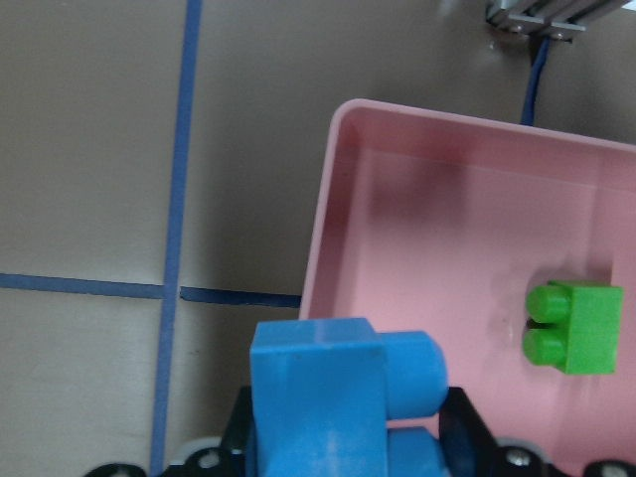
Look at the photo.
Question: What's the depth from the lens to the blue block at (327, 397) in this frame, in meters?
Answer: About 0.132 meters.

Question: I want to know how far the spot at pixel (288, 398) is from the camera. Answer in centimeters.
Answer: About 13.1 centimeters.

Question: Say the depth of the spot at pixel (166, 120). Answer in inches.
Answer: About 12.5 inches.

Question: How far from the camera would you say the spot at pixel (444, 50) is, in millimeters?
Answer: About 329 millimeters.

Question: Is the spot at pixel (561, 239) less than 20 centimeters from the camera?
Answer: No.

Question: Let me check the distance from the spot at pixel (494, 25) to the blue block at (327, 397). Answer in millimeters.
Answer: About 302 millimeters.

